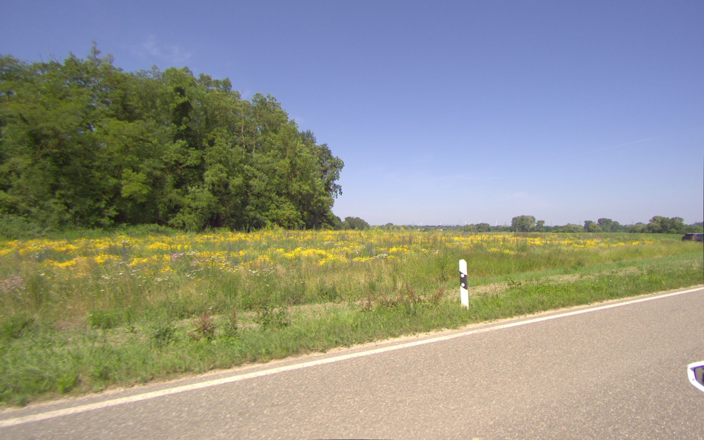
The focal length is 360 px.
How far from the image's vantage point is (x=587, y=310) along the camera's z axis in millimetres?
6408

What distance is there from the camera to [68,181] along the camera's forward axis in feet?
114

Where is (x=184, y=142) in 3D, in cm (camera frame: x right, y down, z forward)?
(-2020, -919, 4299)

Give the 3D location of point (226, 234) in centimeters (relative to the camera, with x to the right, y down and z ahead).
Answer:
(-1061, 91, 2974)

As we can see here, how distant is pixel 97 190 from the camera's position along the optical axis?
123 feet

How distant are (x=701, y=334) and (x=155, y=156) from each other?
150 ft

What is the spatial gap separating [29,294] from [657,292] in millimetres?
14010

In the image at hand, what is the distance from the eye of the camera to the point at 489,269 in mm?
15447

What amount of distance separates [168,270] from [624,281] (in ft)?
43.2

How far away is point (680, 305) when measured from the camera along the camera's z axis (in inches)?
274

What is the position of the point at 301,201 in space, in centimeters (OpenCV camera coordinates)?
(-813, -307, 5566)

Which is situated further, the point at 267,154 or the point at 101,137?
the point at 267,154

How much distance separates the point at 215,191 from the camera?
44.7m

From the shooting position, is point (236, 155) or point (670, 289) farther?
point (236, 155)

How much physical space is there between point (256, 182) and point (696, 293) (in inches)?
1766

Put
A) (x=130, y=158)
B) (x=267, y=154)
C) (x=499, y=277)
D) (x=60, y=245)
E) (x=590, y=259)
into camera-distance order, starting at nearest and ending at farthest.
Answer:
(x=499, y=277) < (x=60, y=245) < (x=590, y=259) < (x=130, y=158) < (x=267, y=154)

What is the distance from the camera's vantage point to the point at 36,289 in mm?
7907

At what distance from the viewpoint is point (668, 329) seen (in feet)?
17.9

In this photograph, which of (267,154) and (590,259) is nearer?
(590,259)

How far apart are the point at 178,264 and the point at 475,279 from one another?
10.8 m

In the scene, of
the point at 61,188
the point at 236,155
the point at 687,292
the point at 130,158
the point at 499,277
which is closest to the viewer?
the point at 687,292

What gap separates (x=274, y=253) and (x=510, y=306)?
14102 millimetres

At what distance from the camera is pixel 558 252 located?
20.0 m
